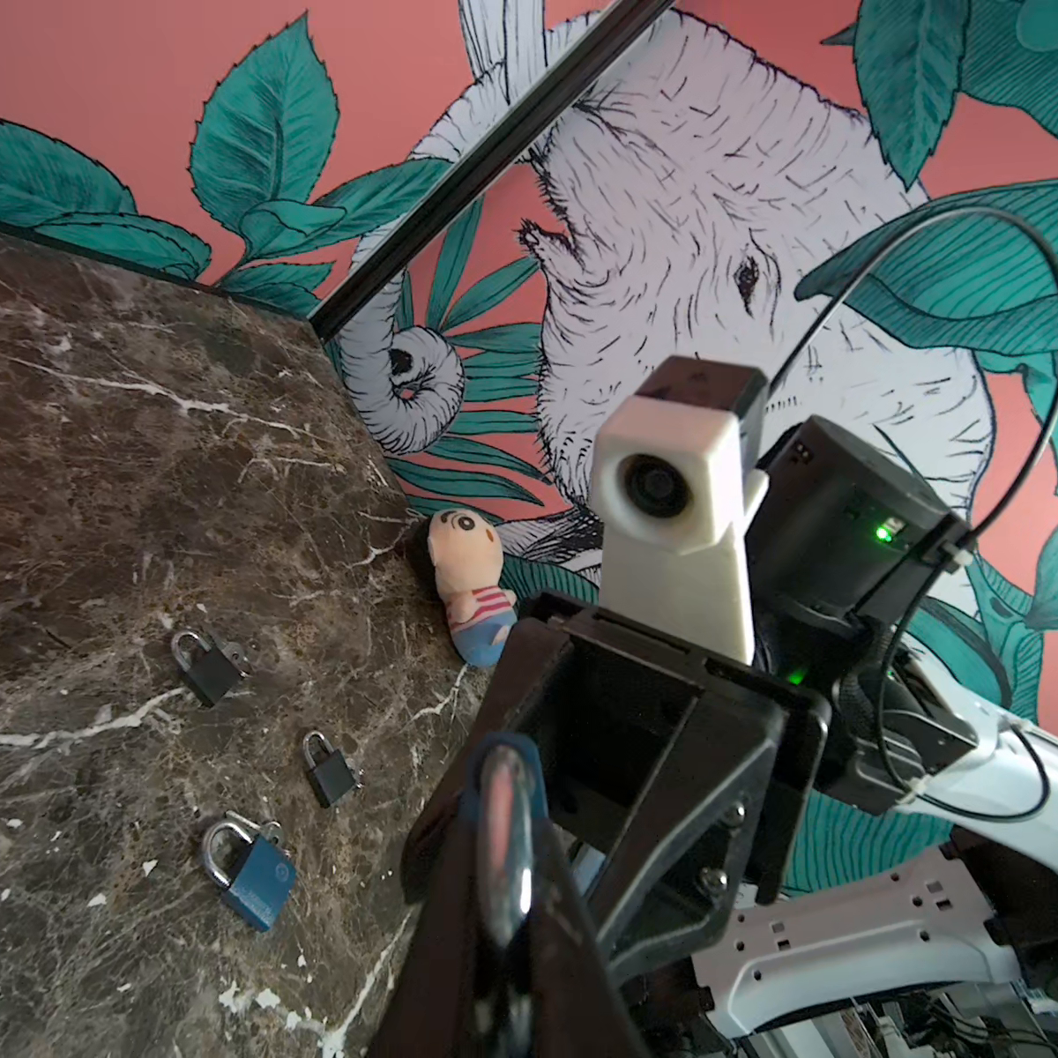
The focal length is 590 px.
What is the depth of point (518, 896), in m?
0.073
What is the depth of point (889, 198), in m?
0.619
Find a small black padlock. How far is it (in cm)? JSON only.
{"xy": [211, 666], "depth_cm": 40.7}
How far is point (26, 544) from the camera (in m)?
0.362
